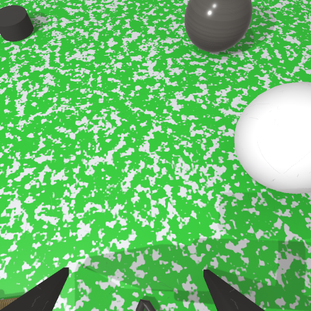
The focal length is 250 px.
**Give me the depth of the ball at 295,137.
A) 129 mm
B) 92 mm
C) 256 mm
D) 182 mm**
A

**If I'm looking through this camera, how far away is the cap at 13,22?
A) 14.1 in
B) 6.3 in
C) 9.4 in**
C

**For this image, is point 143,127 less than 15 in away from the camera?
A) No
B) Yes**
B

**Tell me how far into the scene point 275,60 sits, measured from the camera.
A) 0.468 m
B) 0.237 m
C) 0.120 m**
B

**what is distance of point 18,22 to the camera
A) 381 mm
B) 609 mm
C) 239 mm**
C

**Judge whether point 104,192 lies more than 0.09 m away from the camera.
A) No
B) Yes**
B

